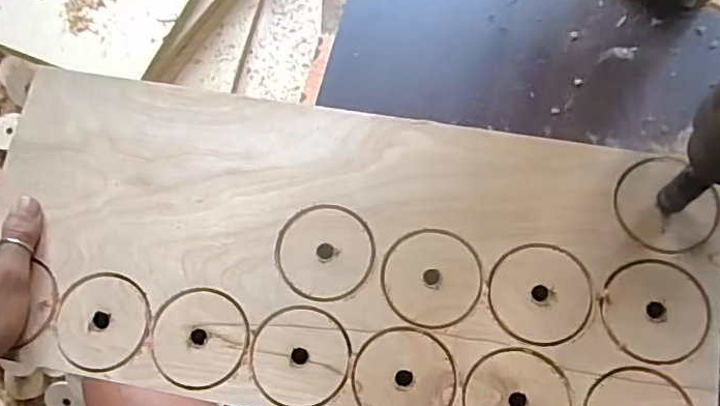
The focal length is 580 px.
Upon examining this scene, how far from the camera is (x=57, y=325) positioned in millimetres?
385

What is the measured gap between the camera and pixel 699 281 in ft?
1.212

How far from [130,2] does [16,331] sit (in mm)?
505

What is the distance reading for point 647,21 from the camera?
462 millimetres

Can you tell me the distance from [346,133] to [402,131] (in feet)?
0.132

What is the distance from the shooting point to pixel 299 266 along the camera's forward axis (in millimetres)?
389

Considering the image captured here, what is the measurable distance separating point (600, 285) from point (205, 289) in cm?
25.9

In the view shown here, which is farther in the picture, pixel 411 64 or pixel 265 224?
pixel 411 64

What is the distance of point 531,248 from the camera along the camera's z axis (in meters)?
0.385

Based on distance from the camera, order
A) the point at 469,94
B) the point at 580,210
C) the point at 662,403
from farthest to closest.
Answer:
the point at 469,94 → the point at 580,210 → the point at 662,403

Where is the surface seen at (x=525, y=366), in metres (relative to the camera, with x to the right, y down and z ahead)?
(0.103, 0.103, 0.356)

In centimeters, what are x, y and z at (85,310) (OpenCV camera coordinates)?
(-18.6, 7.3, 38.6)

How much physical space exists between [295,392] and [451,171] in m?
0.182

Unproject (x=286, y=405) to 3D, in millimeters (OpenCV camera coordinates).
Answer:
(-47, 129, 356)

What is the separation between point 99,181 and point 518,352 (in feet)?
1.030

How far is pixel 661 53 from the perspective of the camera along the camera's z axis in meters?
0.455

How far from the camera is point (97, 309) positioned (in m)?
0.387

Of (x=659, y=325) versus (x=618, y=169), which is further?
(x=618, y=169)

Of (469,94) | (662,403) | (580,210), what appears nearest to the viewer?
(662,403)

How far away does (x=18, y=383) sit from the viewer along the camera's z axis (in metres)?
0.821

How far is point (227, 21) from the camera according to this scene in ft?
2.650

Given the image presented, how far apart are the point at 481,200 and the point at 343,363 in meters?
0.144
